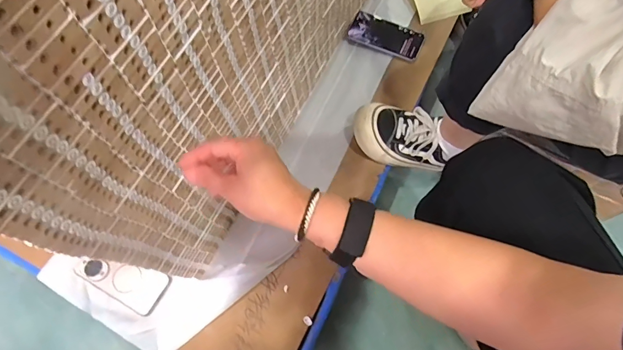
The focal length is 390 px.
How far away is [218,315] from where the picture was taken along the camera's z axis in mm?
677

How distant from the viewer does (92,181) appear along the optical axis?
36.1 cm

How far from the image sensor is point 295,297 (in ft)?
2.300

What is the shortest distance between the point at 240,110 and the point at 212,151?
0.206 metres

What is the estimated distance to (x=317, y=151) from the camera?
0.813 meters

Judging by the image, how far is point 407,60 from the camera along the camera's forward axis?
2.859ft

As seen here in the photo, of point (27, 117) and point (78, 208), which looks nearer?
point (27, 117)

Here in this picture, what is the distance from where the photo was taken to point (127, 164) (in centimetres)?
39.7

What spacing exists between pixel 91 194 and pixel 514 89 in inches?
16.99

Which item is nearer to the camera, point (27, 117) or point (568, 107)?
point (27, 117)

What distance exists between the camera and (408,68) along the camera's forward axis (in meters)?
0.864

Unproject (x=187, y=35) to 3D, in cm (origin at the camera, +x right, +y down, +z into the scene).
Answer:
(-12.3, -13.8, 39.0)

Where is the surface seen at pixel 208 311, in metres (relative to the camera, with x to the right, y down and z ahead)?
(-0.175, 0.233, 0.679)

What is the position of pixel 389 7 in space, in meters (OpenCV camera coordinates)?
(0.189, -0.404, 0.935)

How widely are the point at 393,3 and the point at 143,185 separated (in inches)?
29.75

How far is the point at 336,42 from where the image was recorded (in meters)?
0.883

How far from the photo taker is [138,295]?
0.714 m

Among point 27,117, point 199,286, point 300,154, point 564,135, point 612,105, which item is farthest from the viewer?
point 300,154

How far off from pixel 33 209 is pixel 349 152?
572 mm

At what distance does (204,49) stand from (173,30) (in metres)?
0.065

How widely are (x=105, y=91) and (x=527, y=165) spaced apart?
0.392 meters

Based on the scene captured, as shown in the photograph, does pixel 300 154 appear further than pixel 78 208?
Yes

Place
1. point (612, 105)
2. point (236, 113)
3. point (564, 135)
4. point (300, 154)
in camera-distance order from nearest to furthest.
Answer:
point (612, 105) → point (564, 135) → point (236, 113) → point (300, 154)
